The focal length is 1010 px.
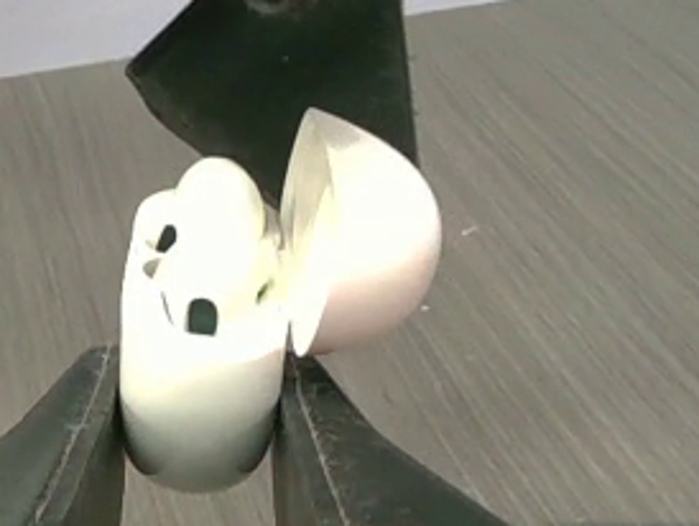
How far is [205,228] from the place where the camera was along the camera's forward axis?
0.403 feet

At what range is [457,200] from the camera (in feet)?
1.820

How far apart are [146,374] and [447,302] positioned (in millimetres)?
380

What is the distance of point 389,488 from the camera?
0.093 meters

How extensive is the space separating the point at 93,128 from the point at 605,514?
0.365m

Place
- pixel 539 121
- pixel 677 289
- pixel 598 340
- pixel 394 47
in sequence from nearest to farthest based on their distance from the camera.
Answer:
1. pixel 394 47
2. pixel 598 340
3. pixel 677 289
4. pixel 539 121

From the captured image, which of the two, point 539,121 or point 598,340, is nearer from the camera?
point 598,340

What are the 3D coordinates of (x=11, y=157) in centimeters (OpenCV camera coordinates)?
(-19.8, -6.2, 56.8)

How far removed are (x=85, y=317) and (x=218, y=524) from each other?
13.5 cm

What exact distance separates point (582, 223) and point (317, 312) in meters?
0.444

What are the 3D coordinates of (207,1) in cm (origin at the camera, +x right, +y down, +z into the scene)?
(-3.0, -5.5, 21.0)

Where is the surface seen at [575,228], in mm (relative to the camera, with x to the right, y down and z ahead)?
(115, -18, 539)

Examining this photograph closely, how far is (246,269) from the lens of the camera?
0.393 feet

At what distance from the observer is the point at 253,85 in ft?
0.658

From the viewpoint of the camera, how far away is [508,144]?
59.8 cm

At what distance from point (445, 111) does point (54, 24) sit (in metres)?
0.289

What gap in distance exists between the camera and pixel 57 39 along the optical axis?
705 mm

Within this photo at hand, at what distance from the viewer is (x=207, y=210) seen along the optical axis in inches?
4.93

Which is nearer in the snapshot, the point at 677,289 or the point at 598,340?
the point at 598,340

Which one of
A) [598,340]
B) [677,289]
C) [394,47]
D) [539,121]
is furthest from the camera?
[539,121]

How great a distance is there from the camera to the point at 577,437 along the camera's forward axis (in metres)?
0.428

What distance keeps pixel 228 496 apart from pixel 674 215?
29.4 cm
